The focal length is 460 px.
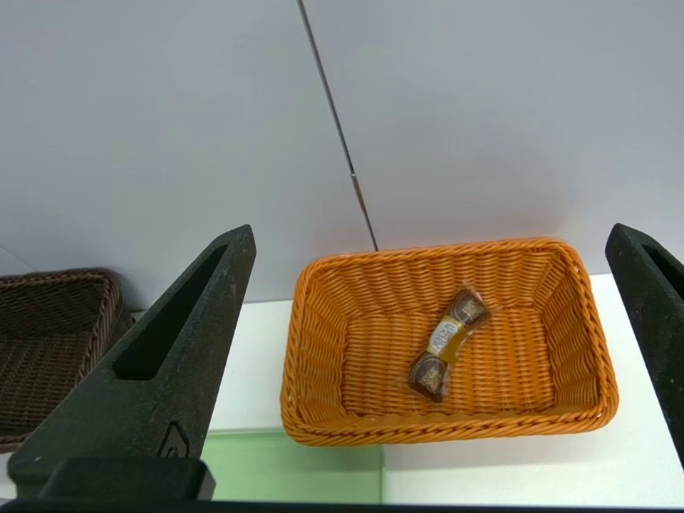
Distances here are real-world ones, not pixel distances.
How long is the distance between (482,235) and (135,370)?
436mm

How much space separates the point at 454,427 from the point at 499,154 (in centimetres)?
23.6

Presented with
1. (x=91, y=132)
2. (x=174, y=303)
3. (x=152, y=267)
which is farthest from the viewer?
(x=152, y=267)

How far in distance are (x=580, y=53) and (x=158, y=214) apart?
40.0 centimetres

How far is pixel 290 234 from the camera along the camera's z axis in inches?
19.32

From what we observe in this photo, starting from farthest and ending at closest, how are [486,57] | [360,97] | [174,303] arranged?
[360,97] > [486,57] > [174,303]

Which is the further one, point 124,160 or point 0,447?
point 0,447

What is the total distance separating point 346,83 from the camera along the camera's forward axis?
1.134ft

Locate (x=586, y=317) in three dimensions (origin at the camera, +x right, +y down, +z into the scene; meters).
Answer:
(0.224, 0.056, 0.404)

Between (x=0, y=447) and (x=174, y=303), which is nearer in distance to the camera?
(x=174, y=303)

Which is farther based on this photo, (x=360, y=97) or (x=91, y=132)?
(x=91, y=132)

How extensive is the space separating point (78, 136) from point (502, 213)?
1.257 ft

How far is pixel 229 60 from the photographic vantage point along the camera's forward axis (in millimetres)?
338

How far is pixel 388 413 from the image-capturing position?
18.72 inches

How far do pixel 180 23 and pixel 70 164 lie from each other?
18.6cm

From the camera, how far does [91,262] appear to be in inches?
21.80

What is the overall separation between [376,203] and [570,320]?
0.222 meters

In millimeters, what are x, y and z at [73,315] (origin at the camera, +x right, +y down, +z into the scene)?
(-334, 75, 611)

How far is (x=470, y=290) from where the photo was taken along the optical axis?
0.489m

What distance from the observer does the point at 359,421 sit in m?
0.435

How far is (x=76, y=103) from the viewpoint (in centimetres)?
37.9

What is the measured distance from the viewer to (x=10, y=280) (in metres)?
0.574

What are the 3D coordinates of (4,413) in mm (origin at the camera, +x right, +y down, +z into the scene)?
(-403, 189, 595)
